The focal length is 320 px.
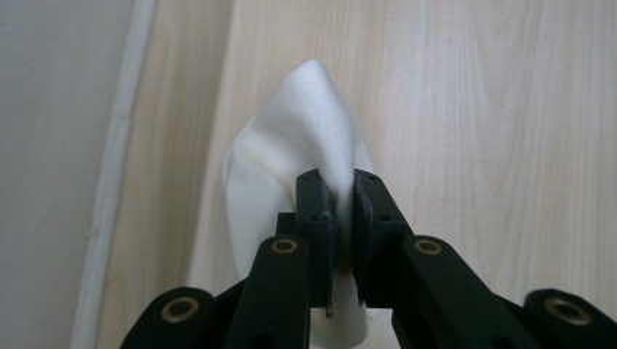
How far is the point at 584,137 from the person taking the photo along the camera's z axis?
14.9 centimetres

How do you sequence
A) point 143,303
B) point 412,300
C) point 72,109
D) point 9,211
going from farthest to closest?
1. point 143,303
2. point 72,109
3. point 9,211
4. point 412,300

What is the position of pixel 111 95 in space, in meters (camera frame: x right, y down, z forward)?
(-0.088, -0.036, 0.140)

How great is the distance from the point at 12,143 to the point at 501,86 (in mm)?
195

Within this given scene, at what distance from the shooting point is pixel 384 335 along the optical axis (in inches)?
5.02

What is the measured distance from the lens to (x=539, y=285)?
5.58 inches

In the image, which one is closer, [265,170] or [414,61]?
[265,170]

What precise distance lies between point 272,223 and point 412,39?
4.36 inches

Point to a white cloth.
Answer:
[306, 137]

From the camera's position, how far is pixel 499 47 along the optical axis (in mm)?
153

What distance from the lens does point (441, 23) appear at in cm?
15.4

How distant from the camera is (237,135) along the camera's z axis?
14.2 cm

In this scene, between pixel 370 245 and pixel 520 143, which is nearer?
pixel 370 245

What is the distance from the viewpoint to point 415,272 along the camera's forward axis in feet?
0.20

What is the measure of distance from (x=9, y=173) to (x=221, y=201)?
0.07 m

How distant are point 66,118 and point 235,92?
6.7cm

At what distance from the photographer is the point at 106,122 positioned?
13.8cm

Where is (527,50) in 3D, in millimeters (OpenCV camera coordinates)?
(107, -61, 153)
